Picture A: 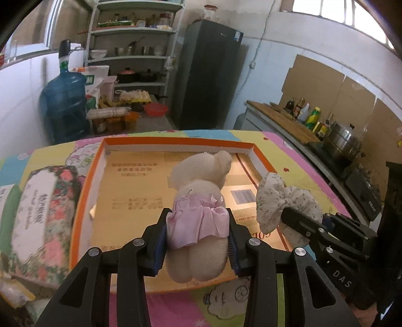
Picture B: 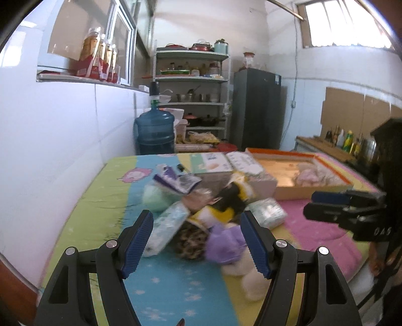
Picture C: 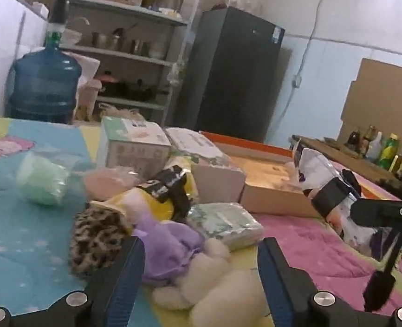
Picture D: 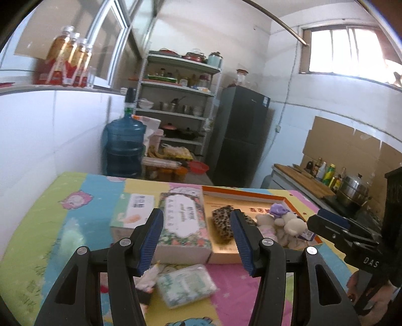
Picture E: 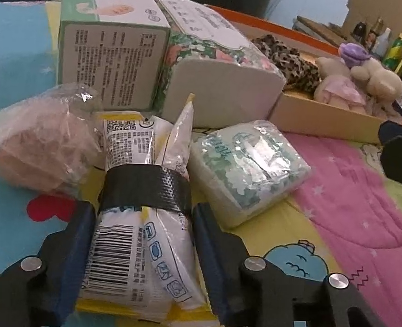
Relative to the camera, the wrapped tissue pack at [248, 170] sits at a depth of 15.3 cm.
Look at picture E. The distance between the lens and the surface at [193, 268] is 10.2 cm.
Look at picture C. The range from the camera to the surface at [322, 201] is 20.9 cm.
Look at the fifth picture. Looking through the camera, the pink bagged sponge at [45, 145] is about 10.5 cm away.
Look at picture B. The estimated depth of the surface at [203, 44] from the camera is 157.8 cm.
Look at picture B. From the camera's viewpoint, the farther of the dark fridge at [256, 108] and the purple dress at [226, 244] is the dark fridge.
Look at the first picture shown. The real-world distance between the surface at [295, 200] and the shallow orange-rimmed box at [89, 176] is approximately 24.5 cm.
